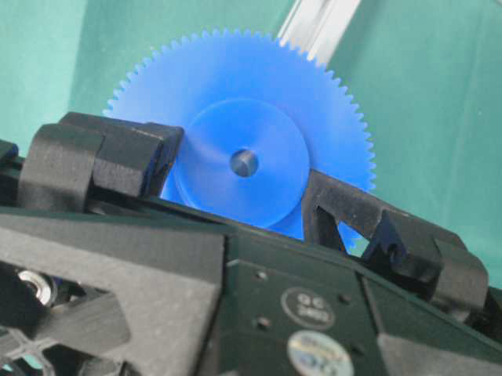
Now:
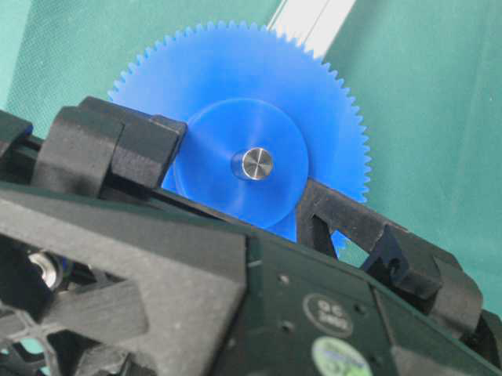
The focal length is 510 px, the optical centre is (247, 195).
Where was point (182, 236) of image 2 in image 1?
moved
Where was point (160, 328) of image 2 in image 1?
moved
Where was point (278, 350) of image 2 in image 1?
on the gripper
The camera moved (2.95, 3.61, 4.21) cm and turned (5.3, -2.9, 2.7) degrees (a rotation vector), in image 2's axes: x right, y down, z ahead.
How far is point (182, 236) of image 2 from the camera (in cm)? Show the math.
Same point in image 1: it moved, so can't triangulate
Estimated depth ~ 9.8 cm
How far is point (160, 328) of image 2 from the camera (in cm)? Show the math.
Same point in image 1: it moved, so can't triangulate
Estimated depth ~ 8.9 cm
